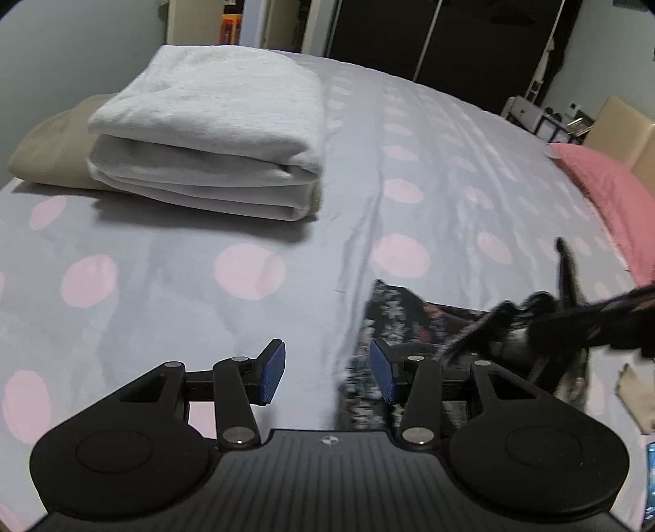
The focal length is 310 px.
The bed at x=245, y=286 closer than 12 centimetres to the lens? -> No.
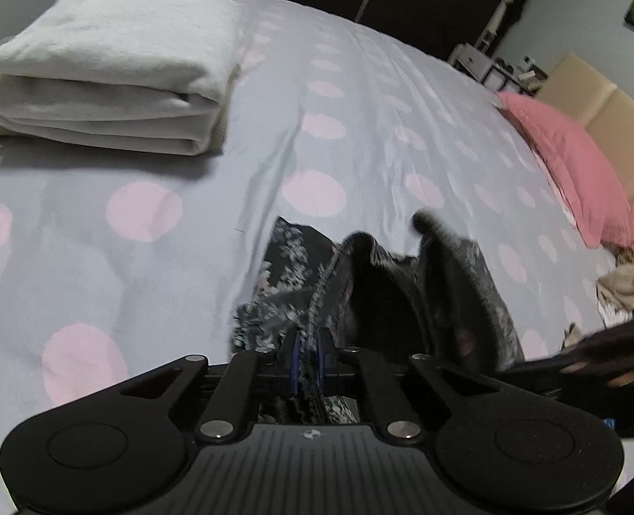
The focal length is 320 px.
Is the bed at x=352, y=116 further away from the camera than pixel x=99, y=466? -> Yes.
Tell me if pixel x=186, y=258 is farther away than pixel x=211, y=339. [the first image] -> Yes.
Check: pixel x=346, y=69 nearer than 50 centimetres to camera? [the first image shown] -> No.
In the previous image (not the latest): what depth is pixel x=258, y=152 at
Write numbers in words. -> Twenty-six centimetres.
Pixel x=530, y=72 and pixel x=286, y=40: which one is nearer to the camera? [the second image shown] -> Pixel x=286, y=40.
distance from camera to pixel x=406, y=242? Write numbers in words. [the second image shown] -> Thirty-six centimetres.
